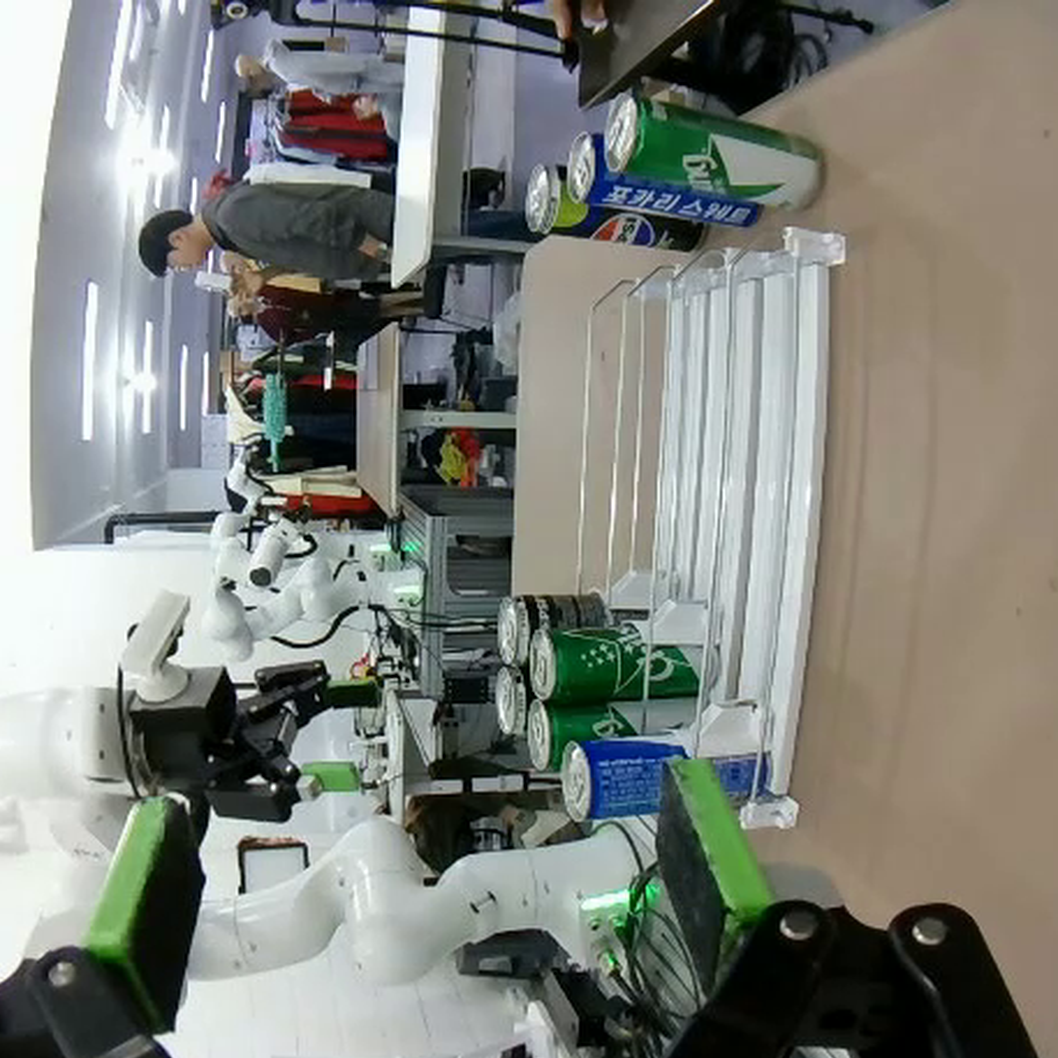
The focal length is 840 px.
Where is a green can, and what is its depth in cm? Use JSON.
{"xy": [582, 665], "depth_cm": 57.2}
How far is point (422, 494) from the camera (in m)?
2.910
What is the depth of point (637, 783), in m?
0.507
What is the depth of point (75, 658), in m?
3.986
